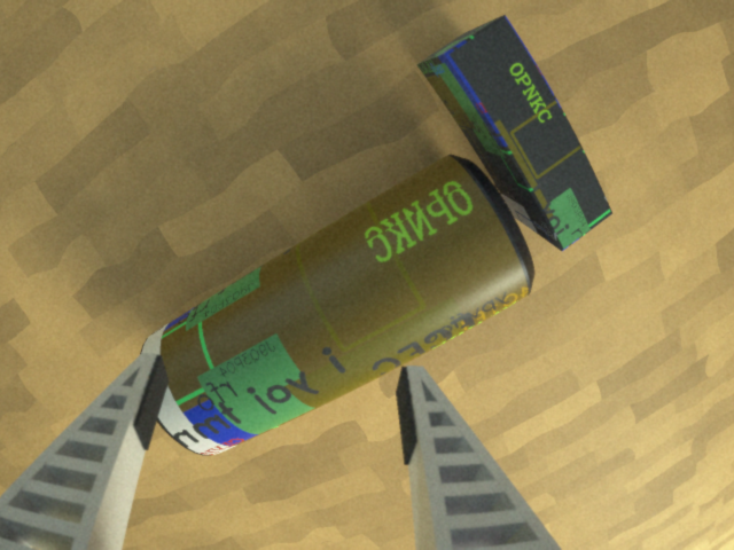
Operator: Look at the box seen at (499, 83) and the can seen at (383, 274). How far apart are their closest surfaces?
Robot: 0.3 inches
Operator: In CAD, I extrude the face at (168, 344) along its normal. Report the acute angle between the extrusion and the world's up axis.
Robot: 65 degrees
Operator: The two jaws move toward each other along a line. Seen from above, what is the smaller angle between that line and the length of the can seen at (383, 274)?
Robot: 35 degrees
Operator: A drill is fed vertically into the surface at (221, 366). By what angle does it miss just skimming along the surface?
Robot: 62 degrees
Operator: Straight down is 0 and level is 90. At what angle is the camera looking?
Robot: 22 degrees
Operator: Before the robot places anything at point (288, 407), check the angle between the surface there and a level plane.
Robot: 26 degrees
